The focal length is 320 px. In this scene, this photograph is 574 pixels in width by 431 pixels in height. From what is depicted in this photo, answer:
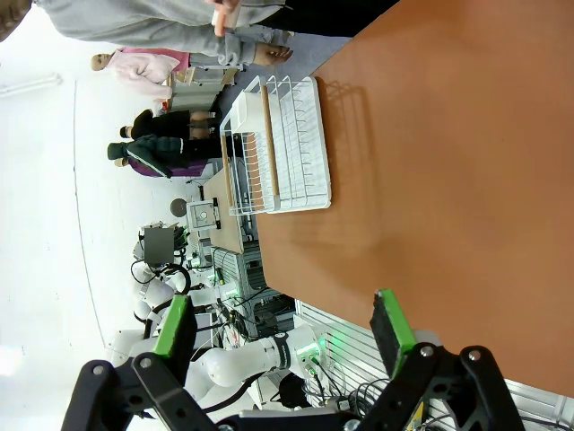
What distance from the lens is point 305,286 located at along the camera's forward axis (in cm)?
92.3

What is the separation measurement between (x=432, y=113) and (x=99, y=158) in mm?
5460

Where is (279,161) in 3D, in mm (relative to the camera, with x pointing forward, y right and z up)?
(993, -25, 191)

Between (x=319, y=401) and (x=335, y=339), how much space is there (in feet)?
1.029

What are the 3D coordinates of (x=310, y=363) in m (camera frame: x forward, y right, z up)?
(1.028, 0.078, -0.471)

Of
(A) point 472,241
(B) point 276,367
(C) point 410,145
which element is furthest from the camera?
(B) point 276,367

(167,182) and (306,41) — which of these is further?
(167,182)

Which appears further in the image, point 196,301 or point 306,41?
point 306,41

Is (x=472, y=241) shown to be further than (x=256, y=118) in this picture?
No

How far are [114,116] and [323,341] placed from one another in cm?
532.7

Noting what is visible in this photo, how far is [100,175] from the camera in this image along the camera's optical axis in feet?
15.352

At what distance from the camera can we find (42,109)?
4181 mm

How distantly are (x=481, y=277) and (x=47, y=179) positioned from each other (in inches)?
226.08

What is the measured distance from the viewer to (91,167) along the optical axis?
461.2 cm

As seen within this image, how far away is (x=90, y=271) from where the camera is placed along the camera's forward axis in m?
4.519

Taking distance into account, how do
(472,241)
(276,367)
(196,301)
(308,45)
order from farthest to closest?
(308,45)
(196,301)
(276,367)
(472,241)

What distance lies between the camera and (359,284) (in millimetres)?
675

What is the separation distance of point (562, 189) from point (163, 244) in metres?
1.041

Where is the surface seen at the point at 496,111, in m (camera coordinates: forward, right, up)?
(0.334, 0.263, 0.140)

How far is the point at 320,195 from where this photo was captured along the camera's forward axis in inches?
30.79

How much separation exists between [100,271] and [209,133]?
9.400 ft

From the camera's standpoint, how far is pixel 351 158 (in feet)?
2.126

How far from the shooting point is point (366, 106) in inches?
22.76
